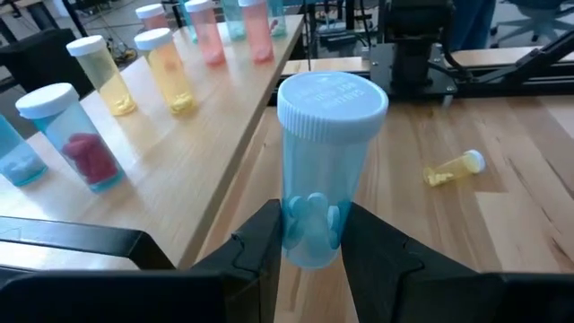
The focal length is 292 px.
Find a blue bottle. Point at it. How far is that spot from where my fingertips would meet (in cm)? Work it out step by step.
Where the fingertips would meet: pixel (315, 215), depth ≈ 11.0 cm
Blue bottle: pixel (327, 170), depth ≈ 8.0 cm
Ahead = object depth - fingertip depth = 8.0 - 11.0 = -3.0 cm
Right of the fingertips ≈ 0.1 cm
Down from the fingertips ≈ -1.7 cm
Distance = sqrt(ahead^2 + right^2 + down^2) = sqrt((-3.0)^2 + 0.1^2 + (-1.7)^2) = 3.4 cm
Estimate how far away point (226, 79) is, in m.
0.27
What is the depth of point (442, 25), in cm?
39.3
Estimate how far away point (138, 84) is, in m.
0.30
